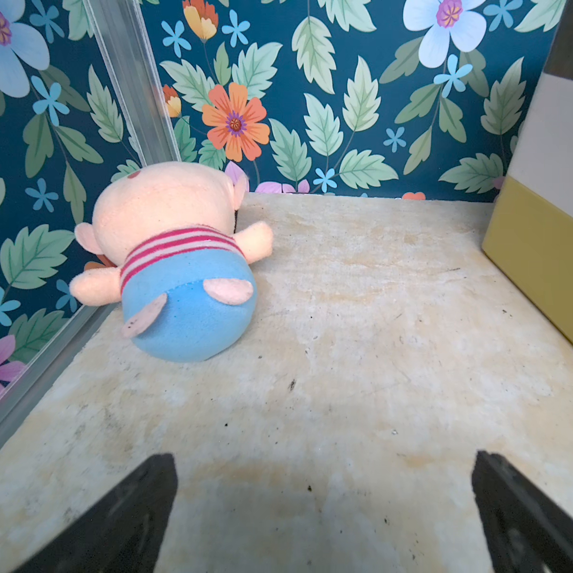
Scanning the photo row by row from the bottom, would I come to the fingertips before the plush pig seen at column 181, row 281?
yes
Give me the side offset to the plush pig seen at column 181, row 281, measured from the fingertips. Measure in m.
left: 0.089 m
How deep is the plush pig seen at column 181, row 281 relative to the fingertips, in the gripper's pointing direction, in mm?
111 mm
